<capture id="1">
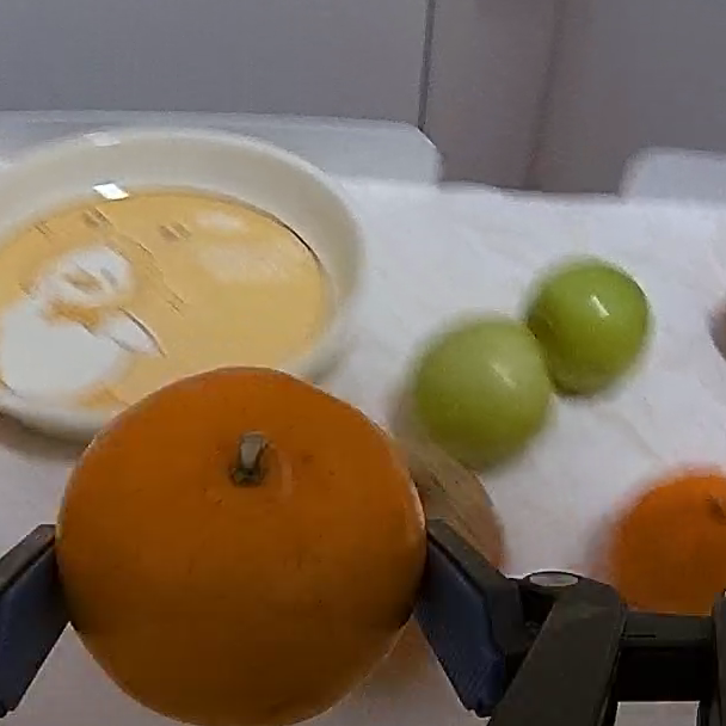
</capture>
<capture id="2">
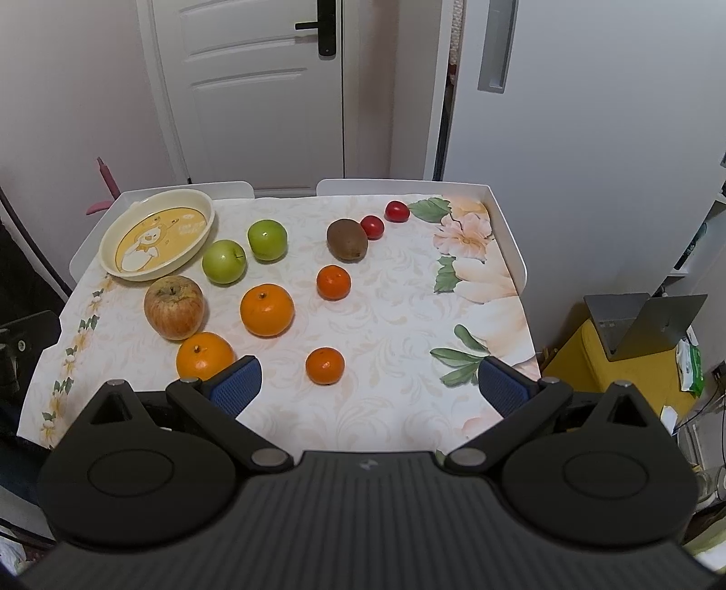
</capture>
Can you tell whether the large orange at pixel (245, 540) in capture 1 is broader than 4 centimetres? yes
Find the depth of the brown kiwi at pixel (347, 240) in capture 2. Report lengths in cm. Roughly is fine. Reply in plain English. I'd estimate 42 centimetres.
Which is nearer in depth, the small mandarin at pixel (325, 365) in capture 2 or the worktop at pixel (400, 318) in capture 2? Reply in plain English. Should be the small mandarin.
